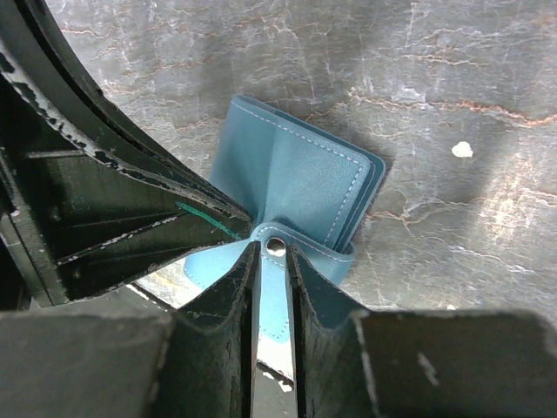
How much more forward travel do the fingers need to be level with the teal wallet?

0.02 meters

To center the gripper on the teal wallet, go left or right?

right

